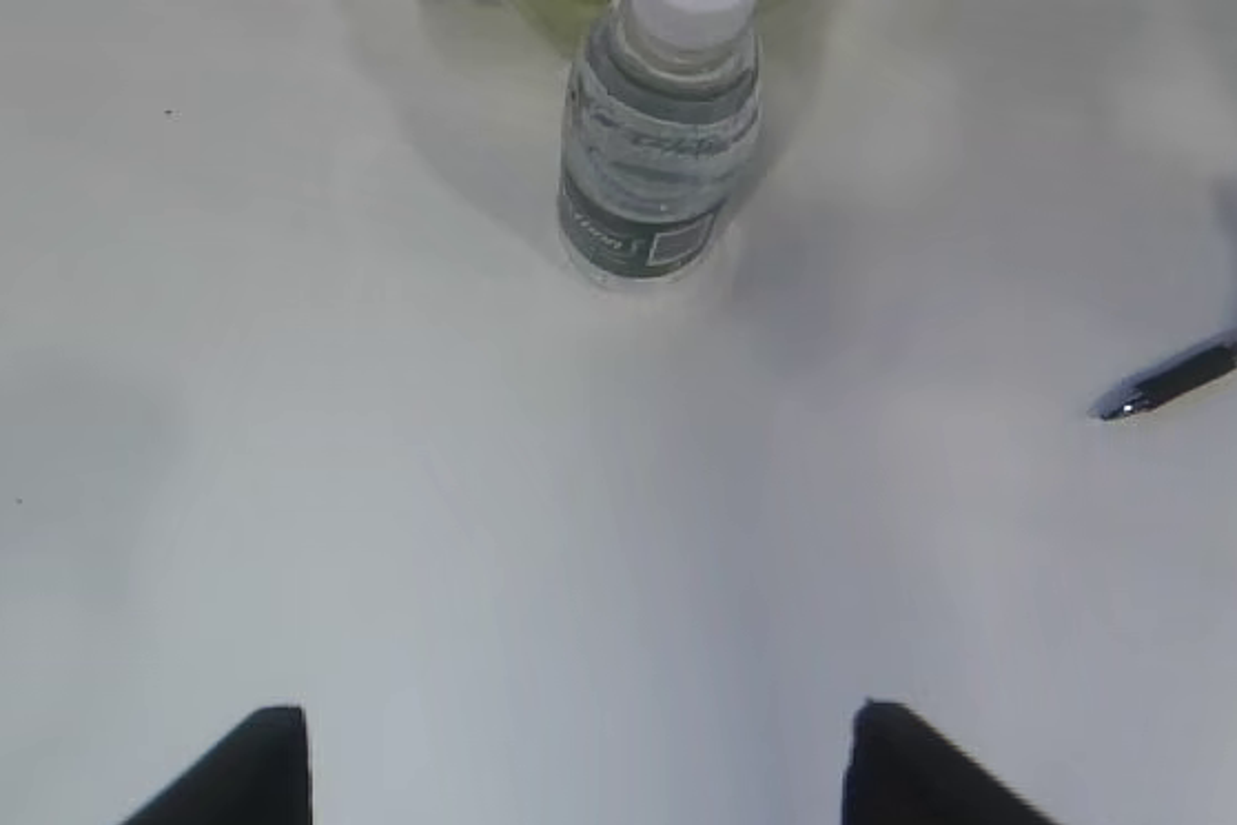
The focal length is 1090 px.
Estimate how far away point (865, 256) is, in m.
0.434
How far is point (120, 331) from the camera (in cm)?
42.4
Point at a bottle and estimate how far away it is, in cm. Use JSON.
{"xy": [666, 94], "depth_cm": 29.4}
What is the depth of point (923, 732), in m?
0.110
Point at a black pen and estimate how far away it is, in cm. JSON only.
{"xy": [1227, 353], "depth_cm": 42.4}
